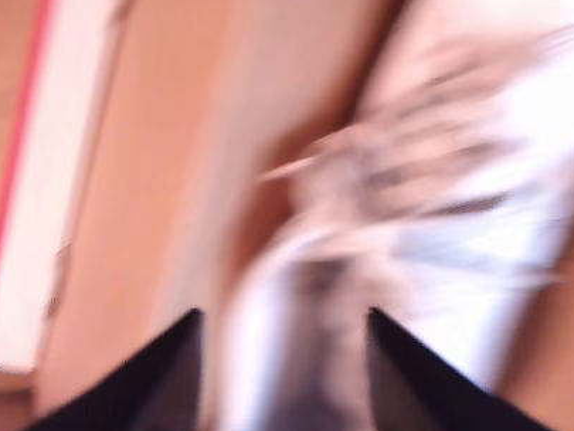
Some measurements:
What's the depth to pixel (20, 346)?
Options: 0.271 m | 0.401 m
0.401 m
distance pixel (258, 272) and pixel (20, 346)
Options: 0.235 m | 0.353 m
0.235 m
How do pixel (569, 141) and pixel (12, 298) compare, which is closer to the camera?
Options: pixel (12, 298) | pixel (569, 141)
pixel (569, 141)
Give the 3D distance separating pixel (569, 141) and pixel (12, 298).
Options: 0.155 m | 0.695 m | 0.328 m
0.328 m
From this vantage point, how far off is pixel (258, 272)?
Options: 0.119 m | 0.234 m
0.234 m
